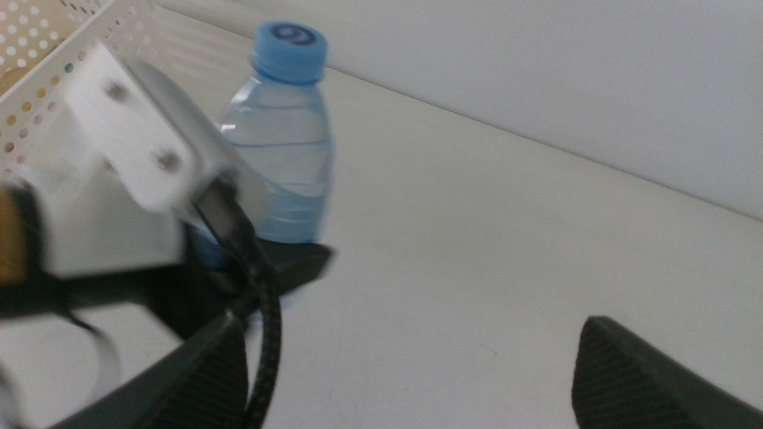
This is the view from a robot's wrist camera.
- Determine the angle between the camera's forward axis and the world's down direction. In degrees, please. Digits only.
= 33
